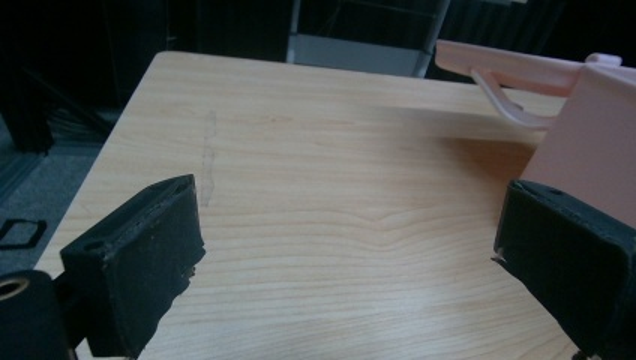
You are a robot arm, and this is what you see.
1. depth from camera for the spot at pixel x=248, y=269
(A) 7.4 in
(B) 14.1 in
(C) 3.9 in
A
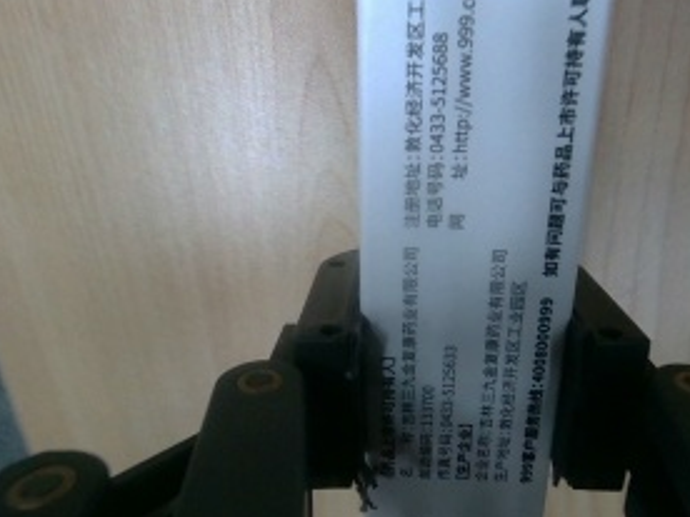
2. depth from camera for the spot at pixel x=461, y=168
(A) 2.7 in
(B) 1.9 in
A
